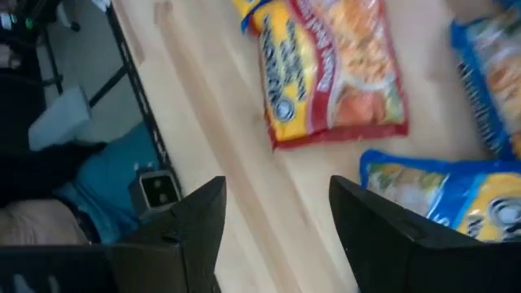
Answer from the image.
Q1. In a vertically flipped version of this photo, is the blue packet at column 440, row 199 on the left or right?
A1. Right.

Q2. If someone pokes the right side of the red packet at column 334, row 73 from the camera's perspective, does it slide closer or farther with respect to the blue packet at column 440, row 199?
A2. Farther.

